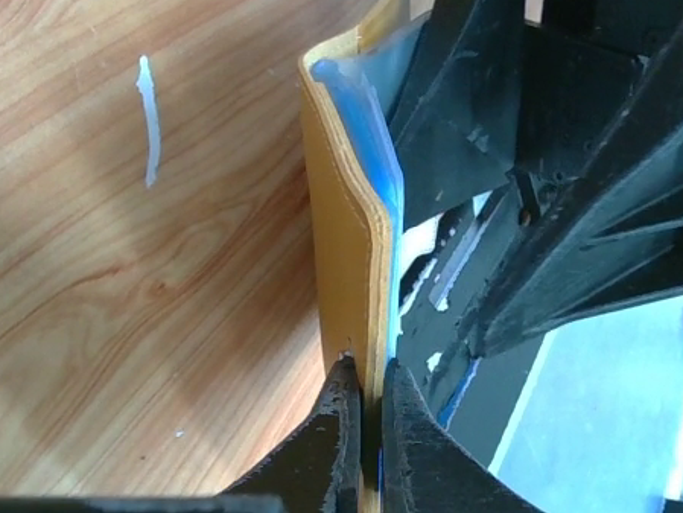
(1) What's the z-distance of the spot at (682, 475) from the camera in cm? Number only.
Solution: 76.6
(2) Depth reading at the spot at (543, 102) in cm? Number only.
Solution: 21.3
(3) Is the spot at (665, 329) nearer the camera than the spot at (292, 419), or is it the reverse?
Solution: spot at (292, 419)
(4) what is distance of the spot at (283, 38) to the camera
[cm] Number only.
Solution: 22.2
